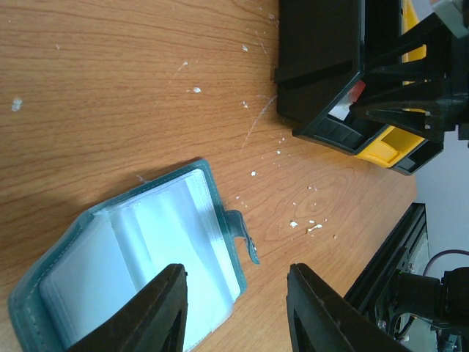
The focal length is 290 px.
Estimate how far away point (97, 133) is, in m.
0.15
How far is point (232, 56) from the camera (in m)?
0.22
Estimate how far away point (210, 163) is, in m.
0.20
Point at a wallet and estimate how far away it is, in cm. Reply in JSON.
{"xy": [171, 220], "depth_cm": 15.9}
